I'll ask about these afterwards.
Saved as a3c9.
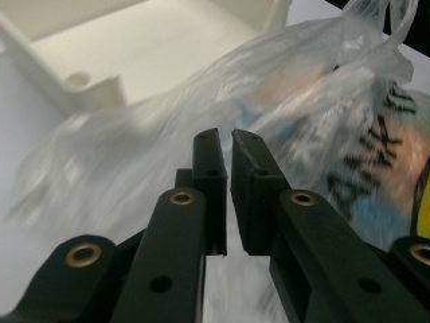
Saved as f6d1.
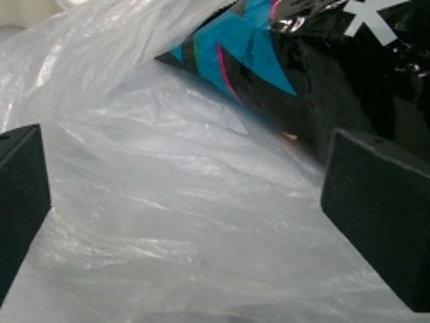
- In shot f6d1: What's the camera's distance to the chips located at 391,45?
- Around 14.2 cm
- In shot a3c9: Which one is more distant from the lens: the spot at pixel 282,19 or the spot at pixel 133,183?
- The spot at pixel 282,19
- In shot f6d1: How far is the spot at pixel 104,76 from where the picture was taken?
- Around 18.6 cm
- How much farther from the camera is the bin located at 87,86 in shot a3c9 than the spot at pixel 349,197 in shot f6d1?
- 9.6 cm
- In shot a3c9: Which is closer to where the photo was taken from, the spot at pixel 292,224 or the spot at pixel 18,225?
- The spot at pixel 292,224
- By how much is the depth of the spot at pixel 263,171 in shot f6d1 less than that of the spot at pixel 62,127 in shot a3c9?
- 8.6 cm
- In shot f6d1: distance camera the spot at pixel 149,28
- Around 20.7 cm
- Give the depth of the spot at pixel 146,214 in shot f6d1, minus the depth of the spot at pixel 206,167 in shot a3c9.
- 6.4 cm
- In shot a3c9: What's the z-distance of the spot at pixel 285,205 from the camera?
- Around 7.4 cm
